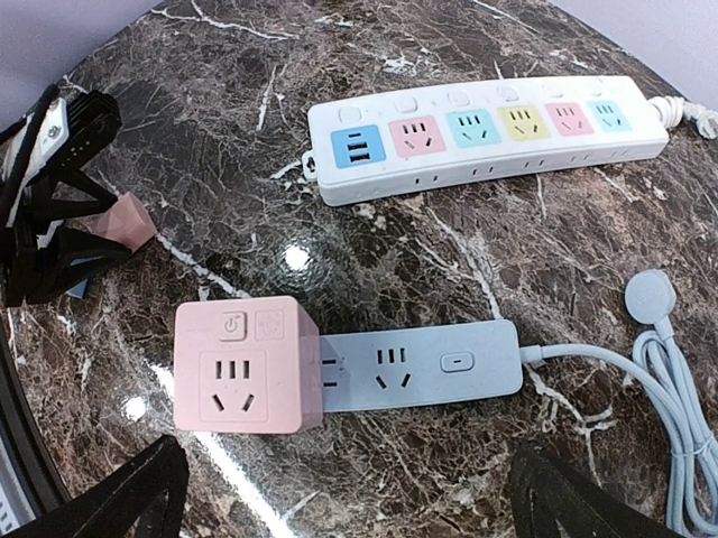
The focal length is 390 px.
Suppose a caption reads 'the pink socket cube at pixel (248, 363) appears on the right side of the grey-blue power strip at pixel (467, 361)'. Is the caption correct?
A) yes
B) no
B
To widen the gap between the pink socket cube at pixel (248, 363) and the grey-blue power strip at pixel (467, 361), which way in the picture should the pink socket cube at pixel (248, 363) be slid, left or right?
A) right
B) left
B
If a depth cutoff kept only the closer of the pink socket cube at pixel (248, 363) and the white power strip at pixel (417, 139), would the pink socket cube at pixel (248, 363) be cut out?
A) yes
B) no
B
